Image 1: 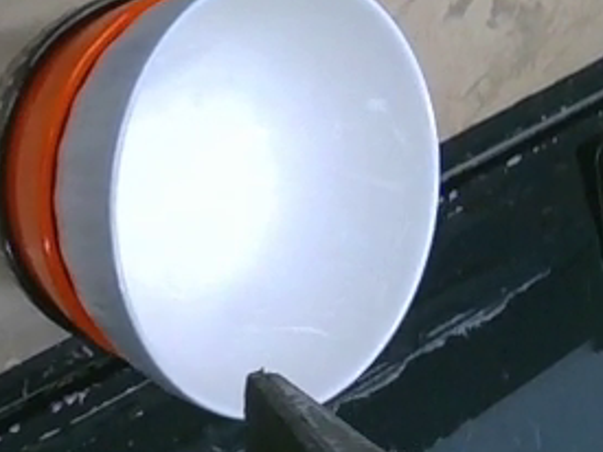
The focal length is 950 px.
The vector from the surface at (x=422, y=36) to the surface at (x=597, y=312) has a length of 19.3 centimeters.
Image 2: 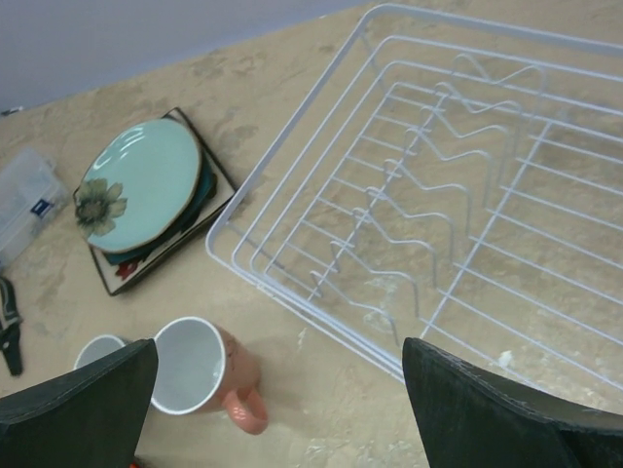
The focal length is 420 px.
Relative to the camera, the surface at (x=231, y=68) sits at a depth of 64.2 centimeters.
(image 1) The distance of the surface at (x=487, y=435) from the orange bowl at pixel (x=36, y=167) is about 32.5 centimeters.
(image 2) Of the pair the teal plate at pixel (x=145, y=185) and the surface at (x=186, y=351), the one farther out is the teal plate at pixel (x=145, y=185).
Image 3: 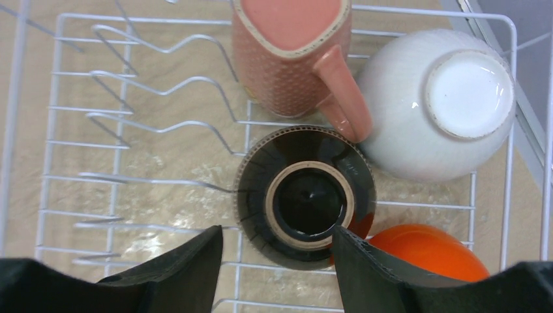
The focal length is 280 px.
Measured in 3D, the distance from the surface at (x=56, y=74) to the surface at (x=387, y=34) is 31.3 centimeters.
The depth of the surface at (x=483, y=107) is 16.7 centimeters.
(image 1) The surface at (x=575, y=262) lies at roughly 52.3 centimeters from the camera.
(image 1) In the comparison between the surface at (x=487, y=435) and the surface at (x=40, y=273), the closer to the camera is the surface at (x=40, y=273).
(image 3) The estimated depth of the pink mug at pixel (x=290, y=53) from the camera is 13.1 centimeters.
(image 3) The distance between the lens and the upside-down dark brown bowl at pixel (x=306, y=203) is 17.6 centimeters.
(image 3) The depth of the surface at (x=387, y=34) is 25.9 centimeters.
